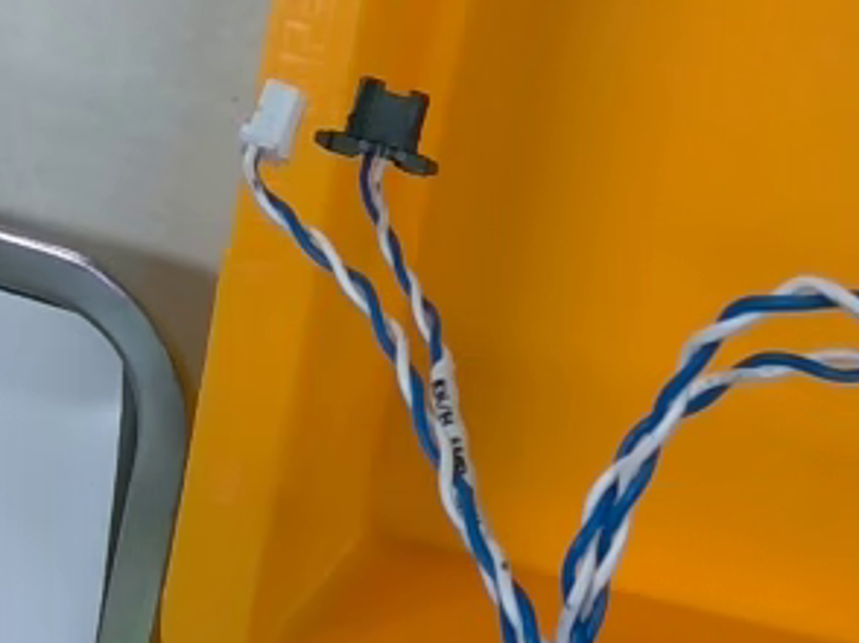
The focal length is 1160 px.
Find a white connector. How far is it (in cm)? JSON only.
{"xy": [276, 124], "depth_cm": 18.9}
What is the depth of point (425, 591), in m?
0.255
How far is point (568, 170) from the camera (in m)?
0.254
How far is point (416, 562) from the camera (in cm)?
26.7
